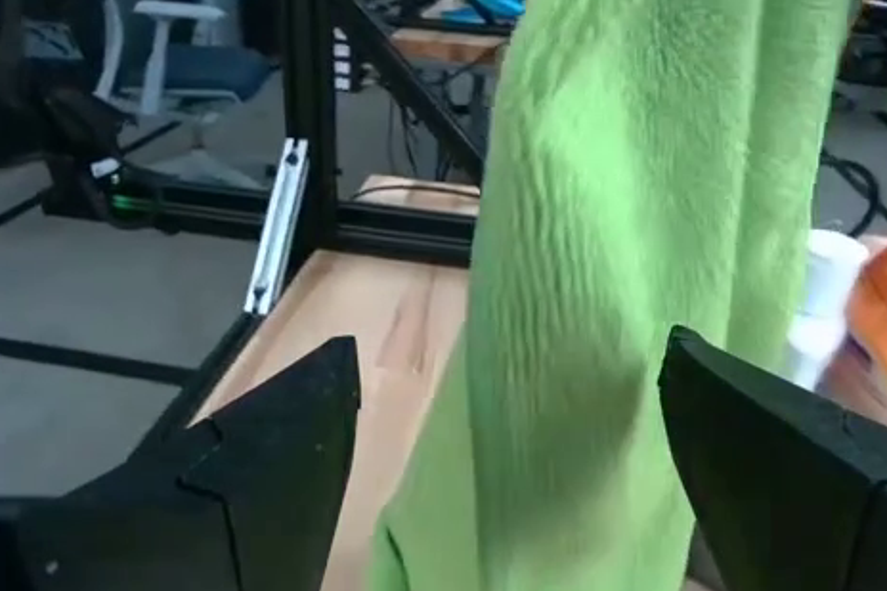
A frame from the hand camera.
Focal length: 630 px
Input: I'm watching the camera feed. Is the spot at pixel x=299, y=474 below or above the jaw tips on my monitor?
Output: Below
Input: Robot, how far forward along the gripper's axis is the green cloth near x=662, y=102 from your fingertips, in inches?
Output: Roughly 0.7 inches
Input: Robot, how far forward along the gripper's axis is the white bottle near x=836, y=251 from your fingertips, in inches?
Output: Roughly 5.4 inches
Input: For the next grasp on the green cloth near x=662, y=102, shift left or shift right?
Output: Right
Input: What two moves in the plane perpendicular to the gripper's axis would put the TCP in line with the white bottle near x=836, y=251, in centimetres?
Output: 13.8 centimetres to the right; 2.5 centimetres down
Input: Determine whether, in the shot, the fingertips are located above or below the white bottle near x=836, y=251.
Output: Below
